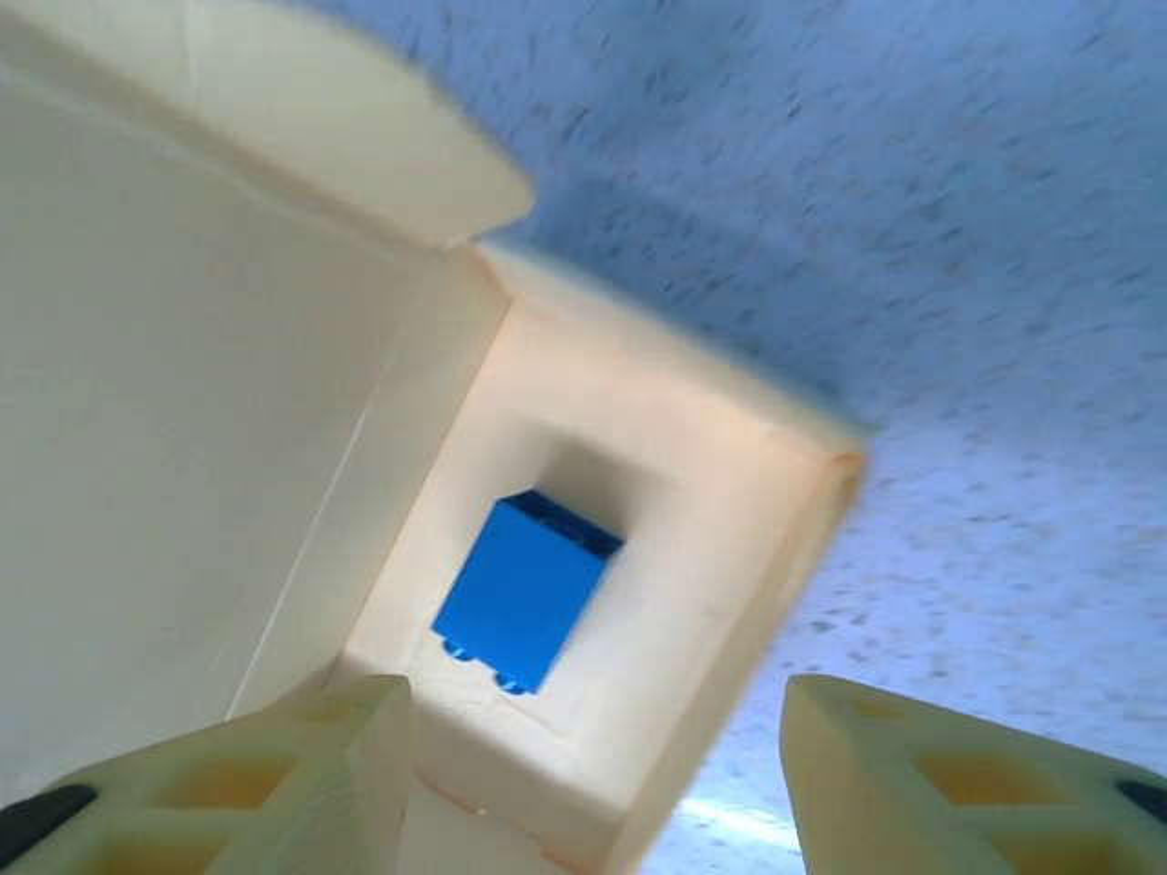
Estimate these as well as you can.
Q: How should the box near (281, 381) be displaced, using the camera's left/right, up/down and forward/back directions, so that it sits where the small blue block near (537, 564) is? Measure in mm.
A: 48 mm right, then 41 mm down, then 34 mm forward
Q: Is the width of the small blue block near (537, 564) over 20 mm?
A: yes
